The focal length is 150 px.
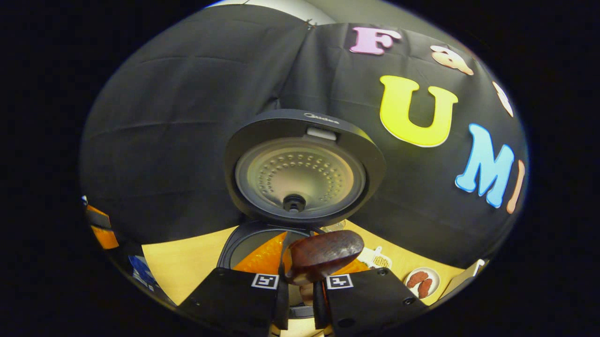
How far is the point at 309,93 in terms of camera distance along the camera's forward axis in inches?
26.17

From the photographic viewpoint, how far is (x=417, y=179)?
441 mm

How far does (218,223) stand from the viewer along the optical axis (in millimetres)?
843

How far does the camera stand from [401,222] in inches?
19.19

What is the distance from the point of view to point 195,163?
27.39 inches

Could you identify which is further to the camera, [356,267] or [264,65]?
[264,65]

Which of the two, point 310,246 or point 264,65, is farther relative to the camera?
point 264,65

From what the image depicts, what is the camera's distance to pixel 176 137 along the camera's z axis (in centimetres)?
55.6

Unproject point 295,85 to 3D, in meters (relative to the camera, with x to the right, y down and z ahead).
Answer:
(-0.031, -0.527, 0.686)

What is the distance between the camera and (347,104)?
0.570m

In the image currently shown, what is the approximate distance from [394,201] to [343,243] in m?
0.575

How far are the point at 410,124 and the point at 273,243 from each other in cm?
59.1

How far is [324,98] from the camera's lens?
2.091 ft

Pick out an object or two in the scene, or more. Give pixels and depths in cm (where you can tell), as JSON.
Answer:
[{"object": "raised lid", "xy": [302, 166]}, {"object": "spoon", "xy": [326, 255], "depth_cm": 5.8}]

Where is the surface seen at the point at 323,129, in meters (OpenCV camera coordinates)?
(0.022, -0.046, 0.140)

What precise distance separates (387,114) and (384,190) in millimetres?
342

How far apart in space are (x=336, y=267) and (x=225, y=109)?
3.028ft

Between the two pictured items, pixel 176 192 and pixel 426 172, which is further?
pixel 176 192
